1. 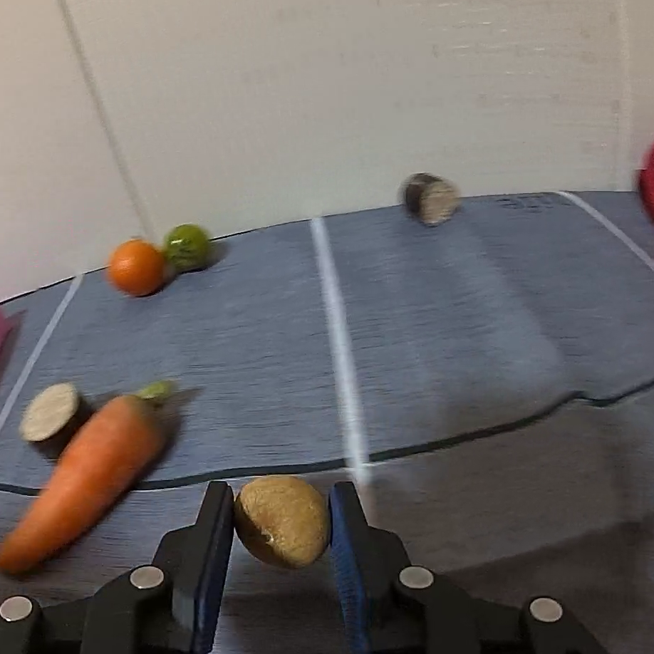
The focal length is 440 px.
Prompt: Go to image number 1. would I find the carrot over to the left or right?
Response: left

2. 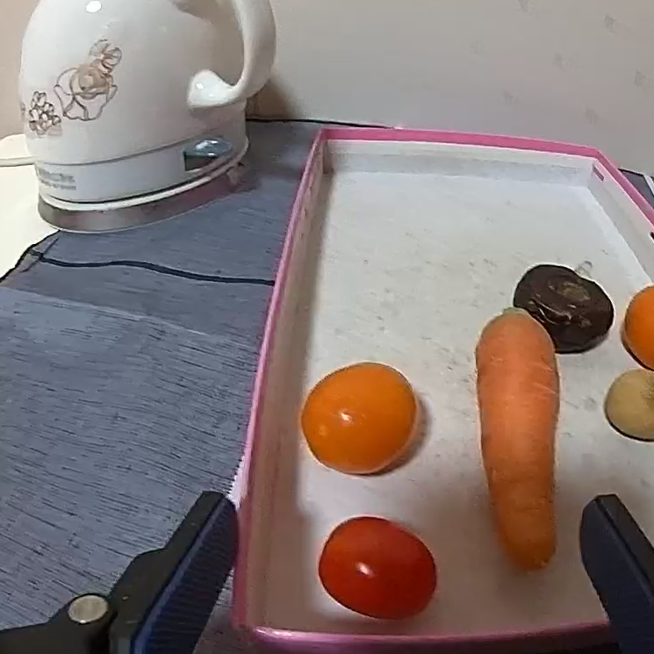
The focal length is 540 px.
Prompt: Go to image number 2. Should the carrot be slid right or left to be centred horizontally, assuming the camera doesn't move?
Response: left

